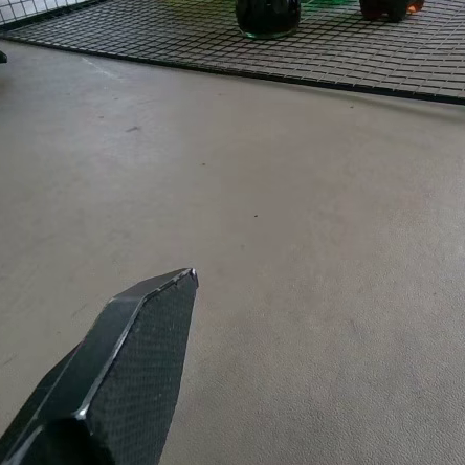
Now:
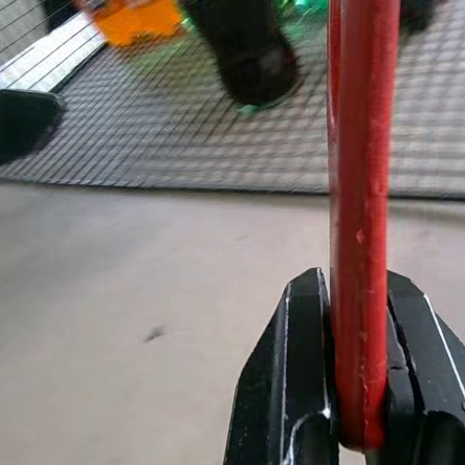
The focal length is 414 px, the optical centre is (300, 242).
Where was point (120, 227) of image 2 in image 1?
[124, 77]
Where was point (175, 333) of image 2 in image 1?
[150, 126]
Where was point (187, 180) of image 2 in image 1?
[188, 62]
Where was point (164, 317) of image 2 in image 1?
[144, 119]
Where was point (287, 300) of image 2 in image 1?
on the gripper
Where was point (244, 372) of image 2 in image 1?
on the gripper
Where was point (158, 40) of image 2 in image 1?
out of view
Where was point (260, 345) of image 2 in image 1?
on the gripper
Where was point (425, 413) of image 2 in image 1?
on the gripper
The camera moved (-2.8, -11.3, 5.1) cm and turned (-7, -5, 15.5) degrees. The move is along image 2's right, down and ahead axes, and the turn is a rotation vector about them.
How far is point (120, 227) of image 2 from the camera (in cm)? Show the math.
Match in image 1: (124, 77)
Lens distortion: small
Corrected for the turn = (124, 77) rotated by (7, 5, -15.5) degrees = (113, 74)
Parallax in y = 74 - 227 = -153 px
Pixels from centre = 74 - 242 = -168 px
Depth = (focal length × move down - pixels from centre × move ahead) / parallax = (414 × (-11.3) - (-168) × 5.1) / (-153) = (-4678.2 - (-856.8)) / (-153) = -3821.4 / (-153) = 25.0 cm
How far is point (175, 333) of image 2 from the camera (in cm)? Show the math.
Match in image 1: (150, 126)
Lens distortion: small
Corrected for the turn = (150, 126) rotated by (7, 5, -15.5) degrees = (153, 115)
Parallax in y = 115 - 333 = -218 px
Pixels from centre = 115 - 242 = -127 px
Depth = (focal length × move down - pixels from centre × move ahead) / parallax = (414 × (-11.3) - (-127) × 5.1) / (-218) = (-4678.2 - (-647.7)) / (-218) = -4030.5 / (-218) = 18.5 cm
